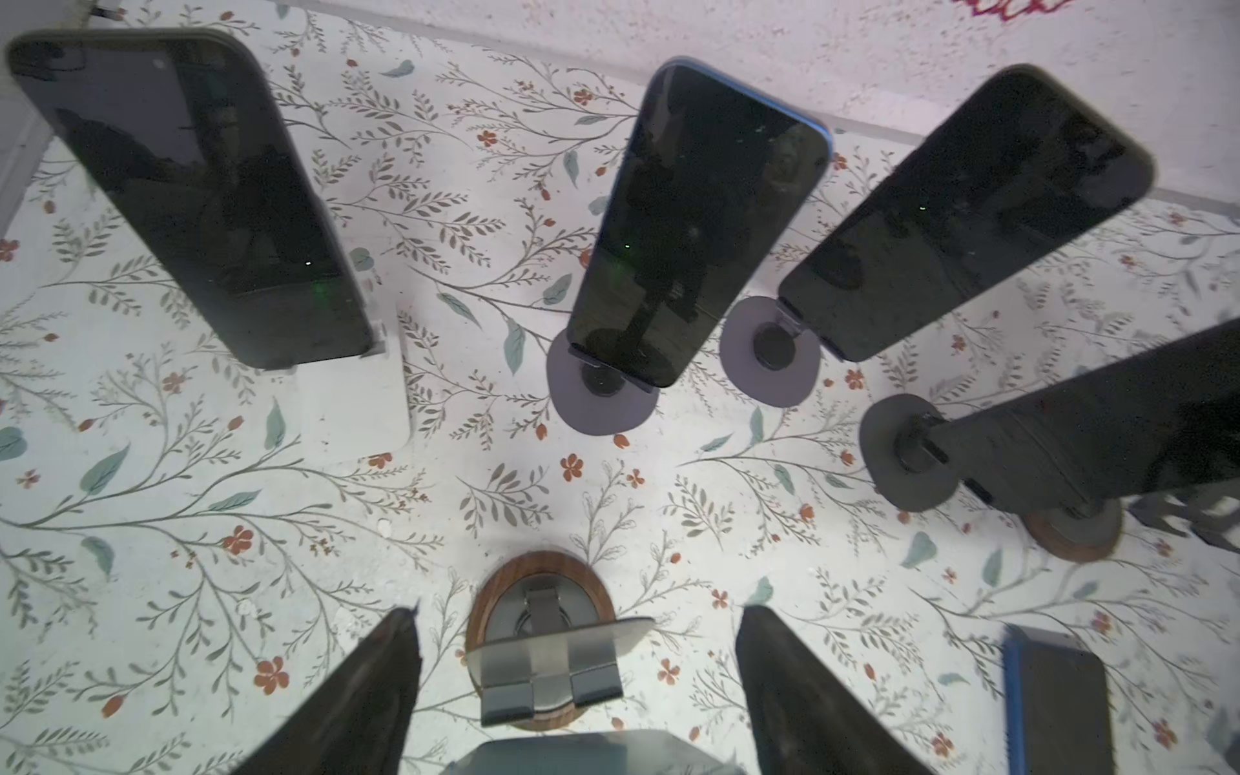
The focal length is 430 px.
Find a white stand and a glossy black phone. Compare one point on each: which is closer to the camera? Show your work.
White stand: at (355, 402), depth ≈ 27.8 cm
Glossy black phone: at (1027, 170), depth ≈ 18.1 cm
Depths: 18.1 < 27.8
Closer: glossy black phone
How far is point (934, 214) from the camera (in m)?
0.209
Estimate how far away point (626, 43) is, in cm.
37.5
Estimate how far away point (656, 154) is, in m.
0.169
